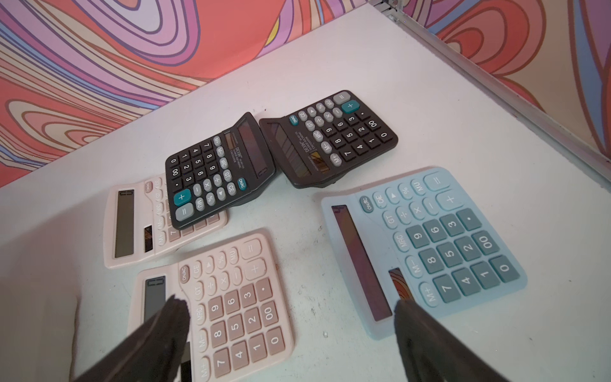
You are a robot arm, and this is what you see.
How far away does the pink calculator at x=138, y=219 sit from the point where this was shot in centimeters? about 29.7 cm
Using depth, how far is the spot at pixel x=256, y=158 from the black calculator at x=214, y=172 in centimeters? about 6.2 cm
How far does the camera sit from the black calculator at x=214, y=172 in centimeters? about 29.3 cm
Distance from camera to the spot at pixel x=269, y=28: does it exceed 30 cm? yep
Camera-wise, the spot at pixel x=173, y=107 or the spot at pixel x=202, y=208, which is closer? the spot at pixel x=202, y=208
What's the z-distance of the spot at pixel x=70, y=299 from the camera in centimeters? about 28.7 cm
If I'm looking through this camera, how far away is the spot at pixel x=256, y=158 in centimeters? about 28.5 cm
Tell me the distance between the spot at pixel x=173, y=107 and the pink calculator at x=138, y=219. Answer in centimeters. about 23.8 cm
